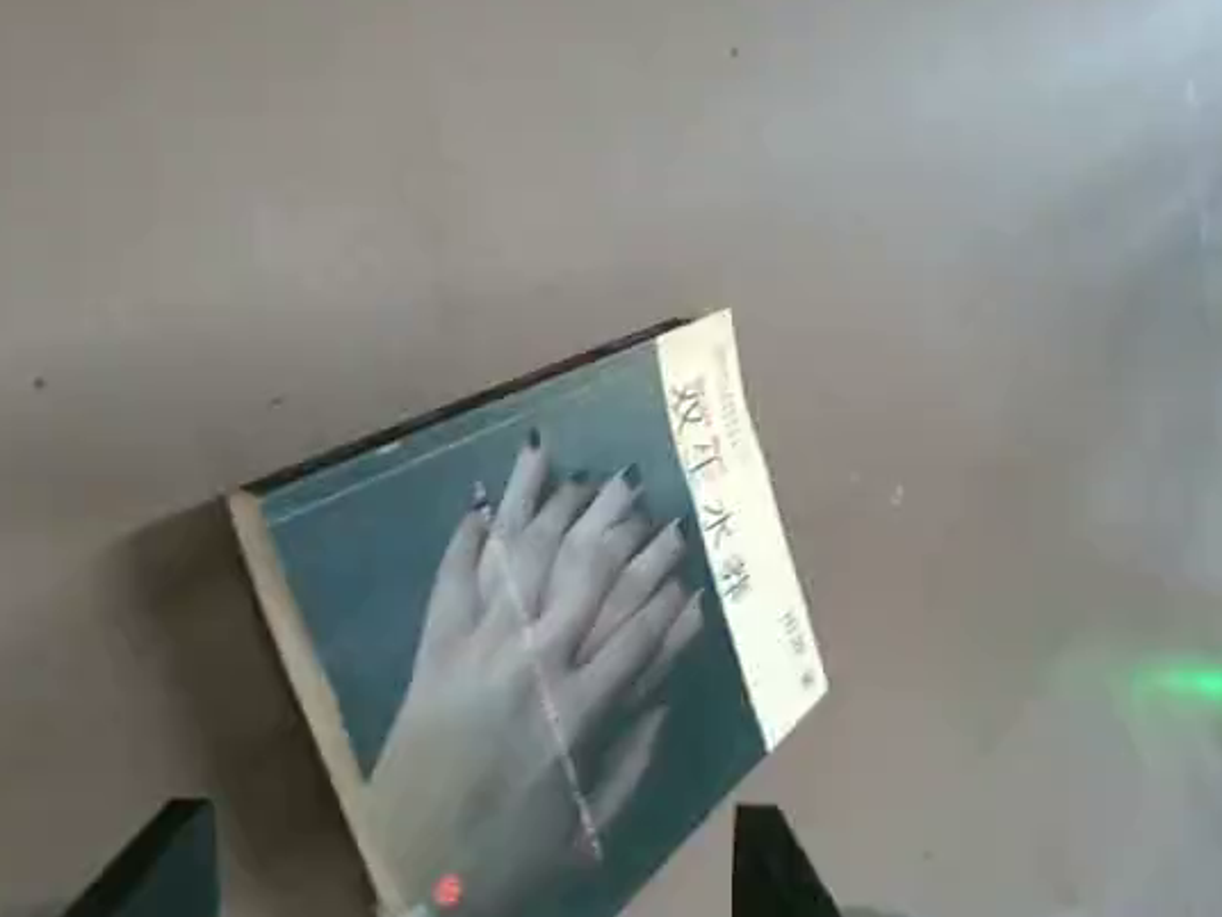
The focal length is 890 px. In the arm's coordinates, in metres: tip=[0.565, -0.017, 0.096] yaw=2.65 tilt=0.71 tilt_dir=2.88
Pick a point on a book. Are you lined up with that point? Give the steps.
Book: pixel (534, 603)
Going straight down, the gripper lands at: (256, 728)
Gap right in the picture ≈ 0.074 m
Gap up in the picture ≈ 0.032 m
Picture right, in the arm's axes = (cos(yaw), sin(yaw)) = (cos(2.65), sin(2.65)) = (-0.882, 0.472)
Picture up, in the arm's axes = (-sin(yaw), cos(yaw)) = (-0.472, -0.882)
Move = gap right × picture right + gap up × picture up = 0.074 × (-0.882, 0.472) + 0.032 × (-0.472, -0.882) = (-0.080, 0.007) m
New position = tip + move = (0.565, -0.017) + (-0.080, 0.007) = (0.485, -0.010) m
Length of the move = √((-0.080)² + 0.007²) = 0.080 m
Lined up (within 0.02 m)? 0.080 ≥ 0.02, so no
